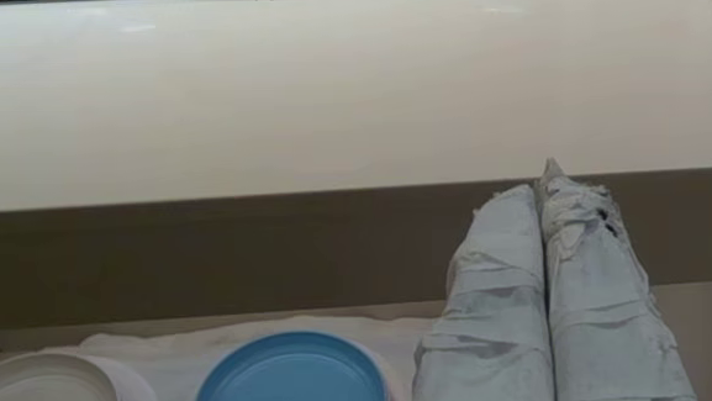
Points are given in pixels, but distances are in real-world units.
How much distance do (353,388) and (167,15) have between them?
0.403m

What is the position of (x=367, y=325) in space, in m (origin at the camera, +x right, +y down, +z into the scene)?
(0.014, 0.141, 0.893)

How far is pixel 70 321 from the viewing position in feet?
1.635

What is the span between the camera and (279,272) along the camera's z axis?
46.6 centimetres

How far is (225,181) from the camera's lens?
0.445m

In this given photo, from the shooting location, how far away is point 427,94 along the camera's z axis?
19.69 inches

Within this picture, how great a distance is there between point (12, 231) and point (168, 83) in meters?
0.140

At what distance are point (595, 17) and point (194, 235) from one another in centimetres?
32.4

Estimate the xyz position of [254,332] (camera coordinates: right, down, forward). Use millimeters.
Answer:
(-110, 148, 900)

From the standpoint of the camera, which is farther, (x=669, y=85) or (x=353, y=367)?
(x=353, y=367)

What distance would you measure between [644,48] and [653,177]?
144 millimetres

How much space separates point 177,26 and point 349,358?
1.287 feet

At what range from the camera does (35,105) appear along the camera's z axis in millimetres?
528

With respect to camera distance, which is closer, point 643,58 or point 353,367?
point 643,58

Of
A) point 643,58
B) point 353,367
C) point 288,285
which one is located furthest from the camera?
point 353,367

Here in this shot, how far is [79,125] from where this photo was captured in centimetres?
50.5

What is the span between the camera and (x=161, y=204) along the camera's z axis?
1.438 feet

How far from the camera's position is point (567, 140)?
448 mm

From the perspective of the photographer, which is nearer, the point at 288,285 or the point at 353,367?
the point at 288,285

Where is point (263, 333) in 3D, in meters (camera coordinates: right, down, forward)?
(-0.100, 0.149, 0.892)

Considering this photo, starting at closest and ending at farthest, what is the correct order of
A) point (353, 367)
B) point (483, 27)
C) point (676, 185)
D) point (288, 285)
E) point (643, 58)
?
point (676, 185), point (288, 285), point (643, 58), point (483, 27), point (353, 367)

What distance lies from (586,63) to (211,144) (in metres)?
0.245

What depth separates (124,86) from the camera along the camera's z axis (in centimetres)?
53.9
